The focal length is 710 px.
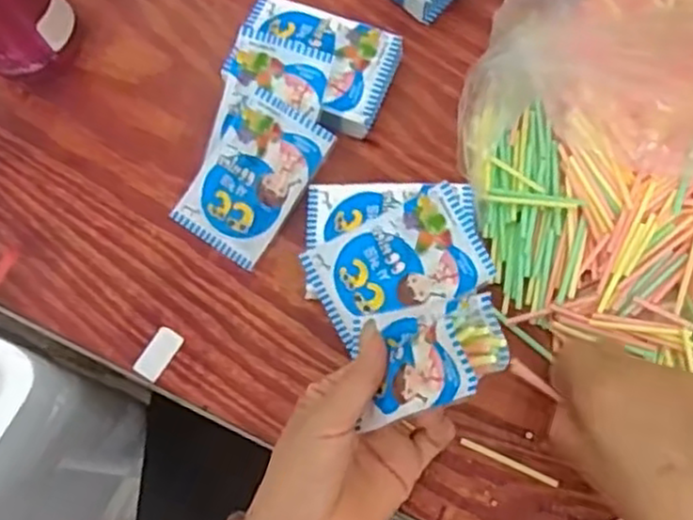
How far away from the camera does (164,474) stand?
0.60 m

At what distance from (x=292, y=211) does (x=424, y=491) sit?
0.20 meters

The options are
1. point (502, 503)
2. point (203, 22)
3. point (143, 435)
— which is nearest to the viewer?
point (502, 503)

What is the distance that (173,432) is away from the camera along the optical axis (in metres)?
0.60

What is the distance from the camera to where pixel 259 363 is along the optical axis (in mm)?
446

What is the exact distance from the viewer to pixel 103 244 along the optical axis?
485mm

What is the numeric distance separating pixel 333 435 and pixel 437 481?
0.09 metres

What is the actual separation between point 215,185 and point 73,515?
11.32 inches

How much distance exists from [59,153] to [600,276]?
366mm

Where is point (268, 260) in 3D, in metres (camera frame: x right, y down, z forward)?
(-0.049, 0.001, 0.471)

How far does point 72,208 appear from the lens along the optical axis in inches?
19.60

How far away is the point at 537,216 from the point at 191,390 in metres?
0.24

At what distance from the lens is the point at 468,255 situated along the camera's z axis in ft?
1.42

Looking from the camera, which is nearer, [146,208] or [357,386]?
[357,386]

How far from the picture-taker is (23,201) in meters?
0.50

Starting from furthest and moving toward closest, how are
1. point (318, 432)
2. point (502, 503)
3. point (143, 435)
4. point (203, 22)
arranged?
point (143, 435) > point (203, 22) > point (502, 503) > point (318, 432)

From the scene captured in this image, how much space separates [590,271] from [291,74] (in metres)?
0.23

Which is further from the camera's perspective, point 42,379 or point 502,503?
point 42,379

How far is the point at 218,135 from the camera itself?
48.6 centimetres

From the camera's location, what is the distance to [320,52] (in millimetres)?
484

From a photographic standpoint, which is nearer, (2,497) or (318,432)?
(318,432)

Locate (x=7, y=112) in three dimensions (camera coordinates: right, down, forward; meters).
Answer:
(-0.230, -0.100, 0.522)

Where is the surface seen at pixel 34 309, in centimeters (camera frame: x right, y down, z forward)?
(-19.8, 3.3, 47.9)
